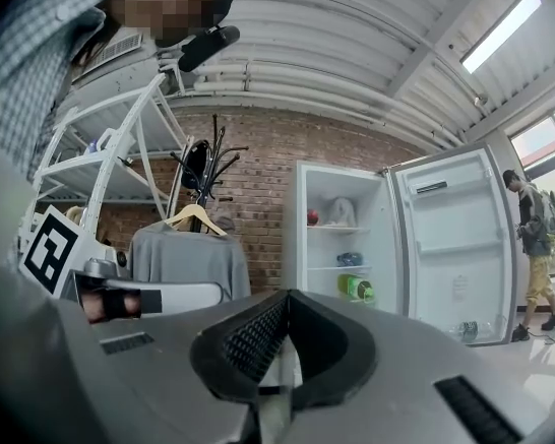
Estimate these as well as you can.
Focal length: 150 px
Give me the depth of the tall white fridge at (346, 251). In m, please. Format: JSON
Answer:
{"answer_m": 0.710}
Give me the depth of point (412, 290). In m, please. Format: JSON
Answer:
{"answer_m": 0.307}
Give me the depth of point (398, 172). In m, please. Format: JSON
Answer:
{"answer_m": 0.377}
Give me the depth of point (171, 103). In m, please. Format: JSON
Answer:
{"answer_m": 1.215}
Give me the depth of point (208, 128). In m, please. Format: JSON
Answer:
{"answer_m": 1.148}
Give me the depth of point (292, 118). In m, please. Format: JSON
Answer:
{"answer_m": 1.210}
